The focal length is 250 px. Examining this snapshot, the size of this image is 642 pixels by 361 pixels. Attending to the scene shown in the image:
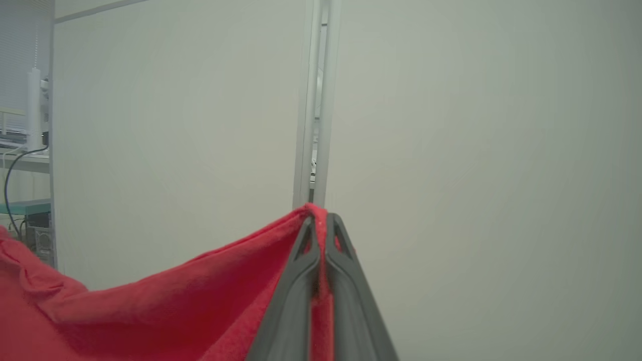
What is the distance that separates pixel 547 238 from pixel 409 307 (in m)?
0.294

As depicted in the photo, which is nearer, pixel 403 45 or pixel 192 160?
pixel 403 45

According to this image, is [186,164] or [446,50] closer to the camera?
[446,50]

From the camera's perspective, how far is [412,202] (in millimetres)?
522

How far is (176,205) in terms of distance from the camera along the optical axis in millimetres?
733

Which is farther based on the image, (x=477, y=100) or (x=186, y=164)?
(x=186, y=164)

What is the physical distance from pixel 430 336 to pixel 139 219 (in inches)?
35.06

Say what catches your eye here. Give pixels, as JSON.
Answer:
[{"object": "garment", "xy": [175, 305]}]

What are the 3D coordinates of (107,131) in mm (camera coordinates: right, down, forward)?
(-696, -229, 794)

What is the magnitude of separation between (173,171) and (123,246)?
0.354m

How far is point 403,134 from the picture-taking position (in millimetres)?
517

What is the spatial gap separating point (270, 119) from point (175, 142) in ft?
1.034

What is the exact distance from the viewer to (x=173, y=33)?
26.09 inches

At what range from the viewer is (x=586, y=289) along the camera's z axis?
422mm

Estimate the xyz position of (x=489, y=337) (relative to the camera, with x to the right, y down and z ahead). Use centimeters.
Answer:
(34.1, 27.4, 48.5)

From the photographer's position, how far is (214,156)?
0.669 m

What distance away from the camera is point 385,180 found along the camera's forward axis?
53.8cm

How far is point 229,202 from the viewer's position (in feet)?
2.191
